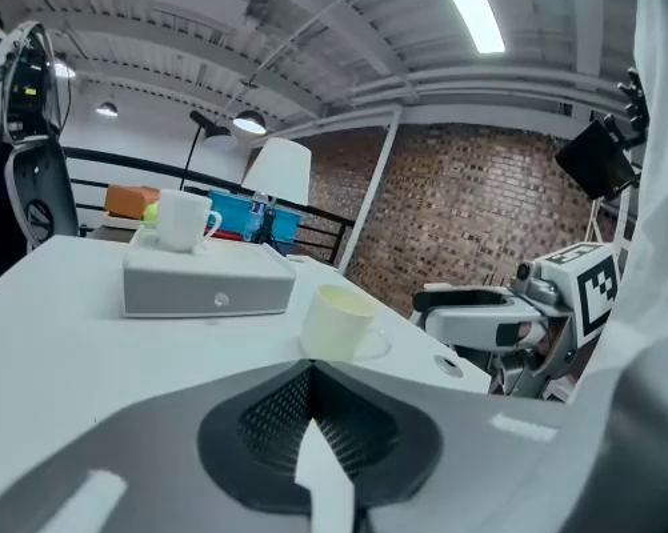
Is the surface at (155,253) or is the surface at (416,103) the farther one from the camera? Tell me briefly.
The surface at (416,103).
Which is further off, the surface at (402,237) or the surface at (328,257)? Tell me briefly.
Probably the surface at (328,257).
I want the one farther from the camera, the surface at (140,236) or the surface at (322,237). Answer in a sentence.
My answer is the surface at (322,237).
